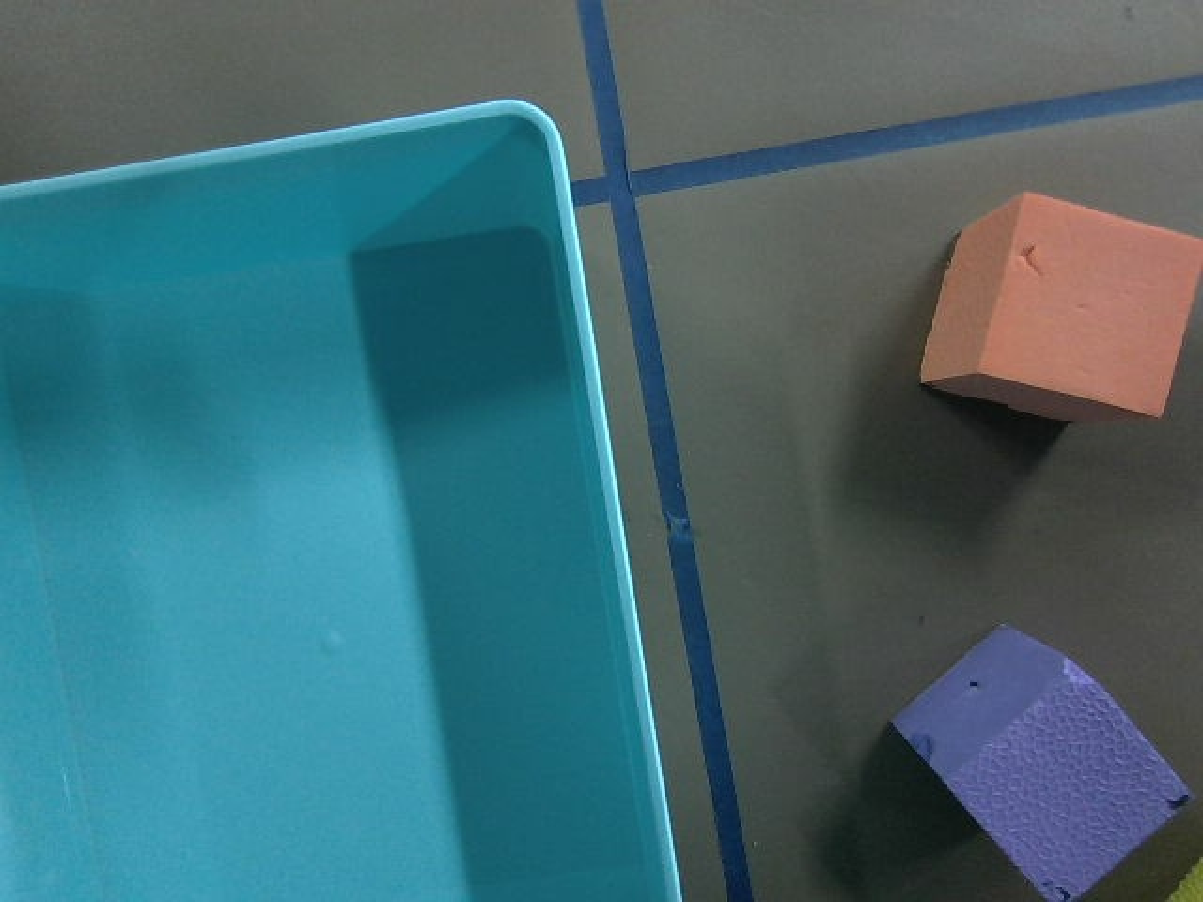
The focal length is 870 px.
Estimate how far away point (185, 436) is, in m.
0.34
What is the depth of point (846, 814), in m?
0.35
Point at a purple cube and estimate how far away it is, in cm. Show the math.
Pixel: (1025, 737)
Edges: (976, 817), (1112, 698)
Size in the image = sqrt((1112 - 976)^2 + (817 - 698)^2) = 181 px
Physical size: about 6.0 cm
Distance = focal length * physical size / size in the image = 870 * 6.0 / 181 = 28.8 cm
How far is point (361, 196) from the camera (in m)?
0.28
